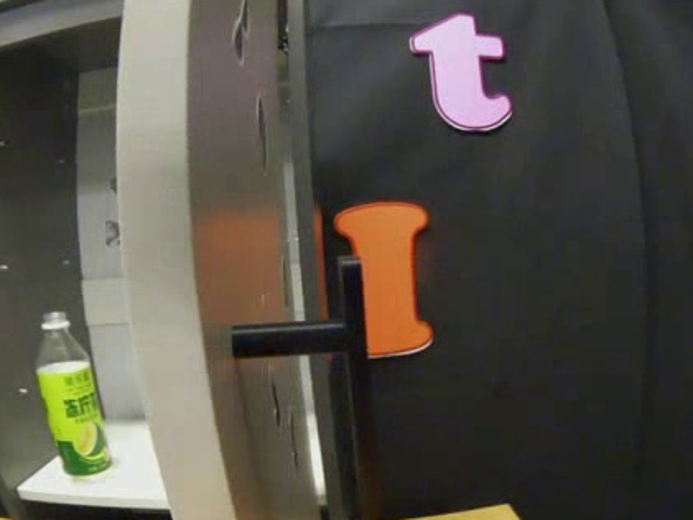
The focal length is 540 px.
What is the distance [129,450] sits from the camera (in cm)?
40.3

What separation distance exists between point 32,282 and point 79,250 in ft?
0.28

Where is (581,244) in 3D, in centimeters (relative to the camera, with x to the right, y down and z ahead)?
(42.3, -3.7, 88.9)

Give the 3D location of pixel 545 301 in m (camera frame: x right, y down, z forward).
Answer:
(0.352, 0.081, 0.887)

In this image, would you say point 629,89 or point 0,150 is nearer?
point 0,150

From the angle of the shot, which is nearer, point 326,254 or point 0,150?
point 0,150

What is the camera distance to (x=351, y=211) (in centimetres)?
88.3

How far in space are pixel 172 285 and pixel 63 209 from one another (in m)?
0.42

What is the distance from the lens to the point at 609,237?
0.89 metres

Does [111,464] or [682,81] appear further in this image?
[682,81]

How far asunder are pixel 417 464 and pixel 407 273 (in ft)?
1.30

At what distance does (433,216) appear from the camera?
889 millimetres

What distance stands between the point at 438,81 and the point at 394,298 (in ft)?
1.46

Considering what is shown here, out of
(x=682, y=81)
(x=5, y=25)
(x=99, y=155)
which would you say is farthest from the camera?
(x=682, y=81)

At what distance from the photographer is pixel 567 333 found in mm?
886

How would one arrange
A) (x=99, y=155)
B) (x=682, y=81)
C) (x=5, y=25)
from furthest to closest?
(x=682, y=81) → (x=99, y=155) → (x=5, y=25)

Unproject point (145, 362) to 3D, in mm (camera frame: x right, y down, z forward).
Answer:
(-40, 23, 98)

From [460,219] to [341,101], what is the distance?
1.020ft

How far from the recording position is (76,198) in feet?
1.52

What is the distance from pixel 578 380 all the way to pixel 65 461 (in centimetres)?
84.9

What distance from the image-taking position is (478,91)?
2.920 ft

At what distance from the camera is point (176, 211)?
3.79 inches

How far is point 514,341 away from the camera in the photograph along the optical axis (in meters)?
0.89
